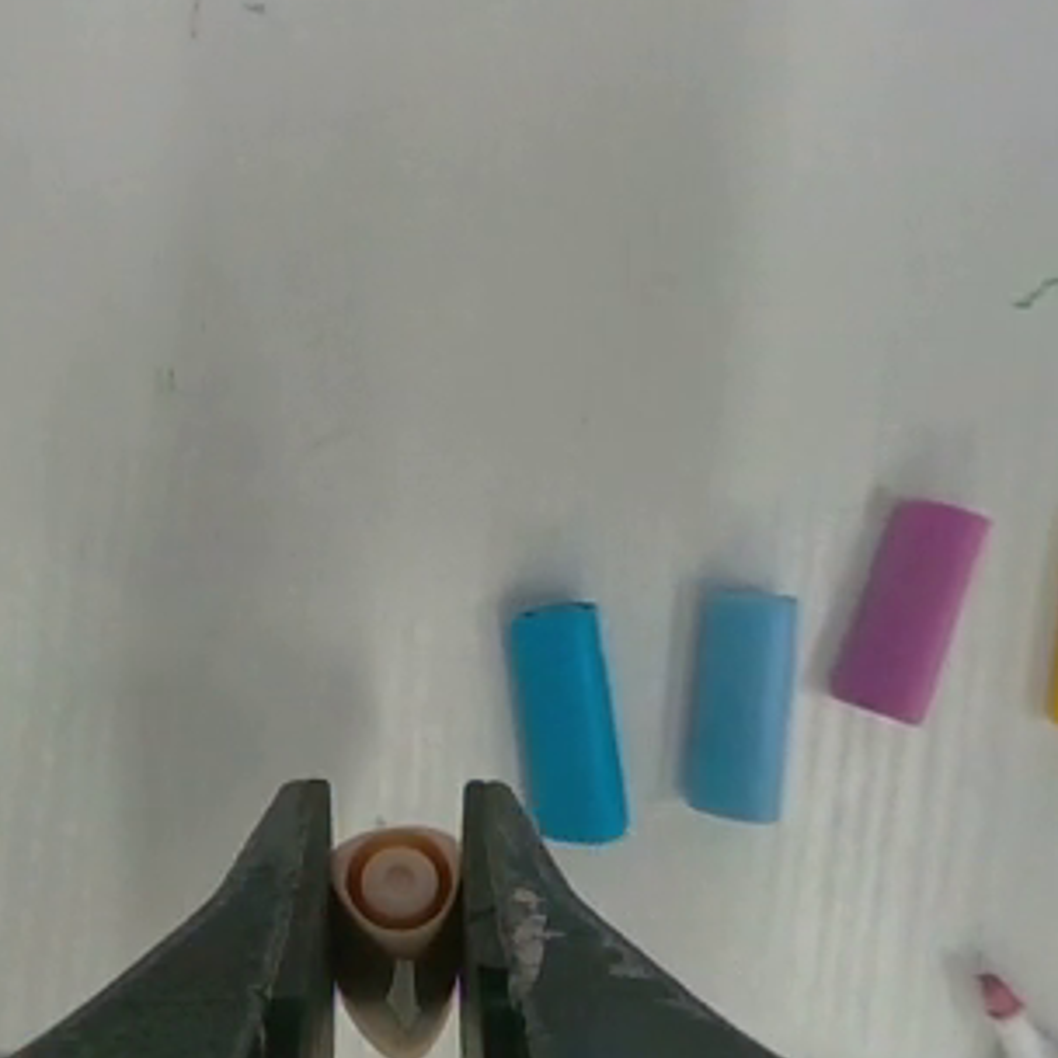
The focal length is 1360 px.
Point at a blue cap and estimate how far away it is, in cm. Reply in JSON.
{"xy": [743, 642], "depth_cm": 18.1}
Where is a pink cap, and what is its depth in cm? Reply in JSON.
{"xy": [930, 544], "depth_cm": 18.5}
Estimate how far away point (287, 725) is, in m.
0.174
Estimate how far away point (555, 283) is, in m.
0.174
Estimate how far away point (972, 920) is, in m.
0.203
